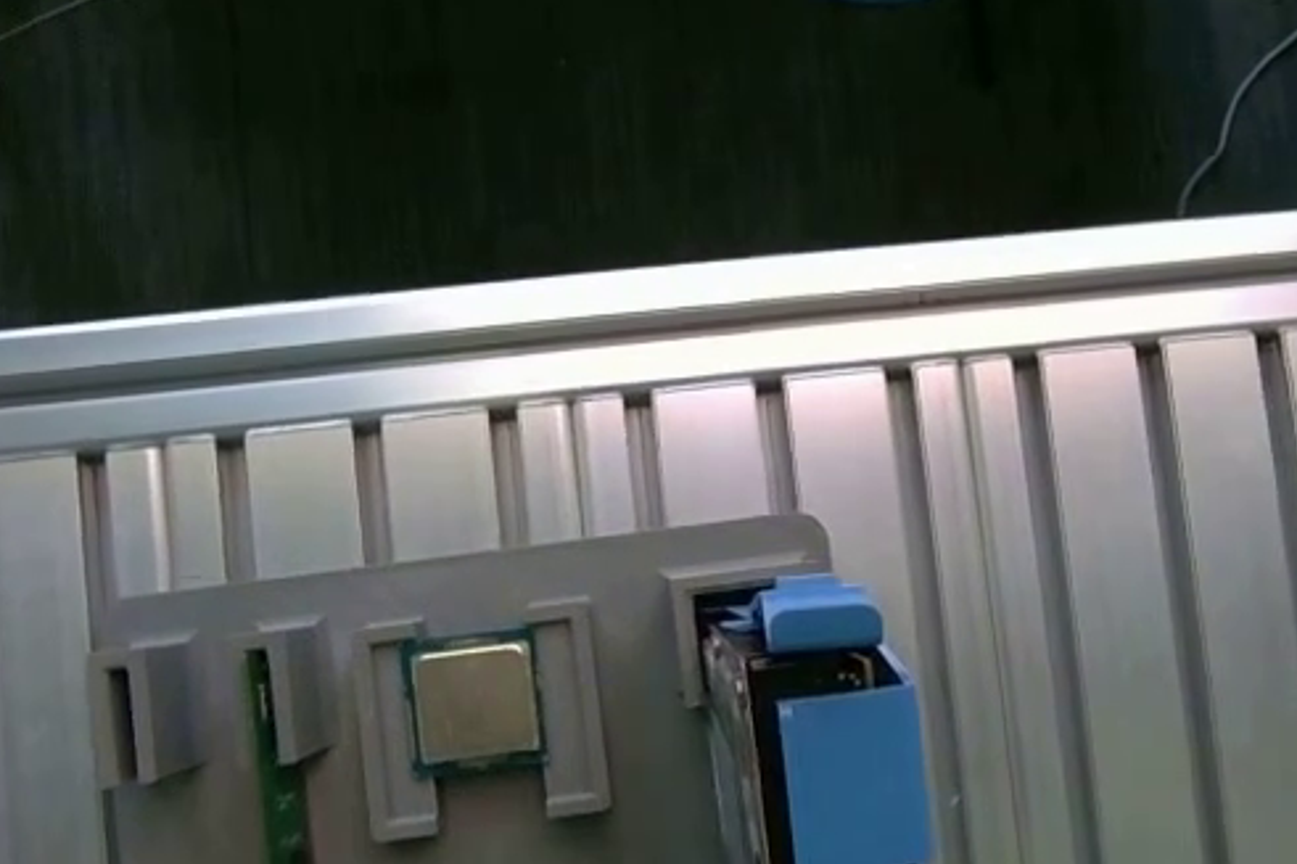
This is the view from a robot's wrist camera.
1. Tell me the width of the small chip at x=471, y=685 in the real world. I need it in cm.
~3.3 cm
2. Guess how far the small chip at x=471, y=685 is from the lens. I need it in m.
~0.280 m
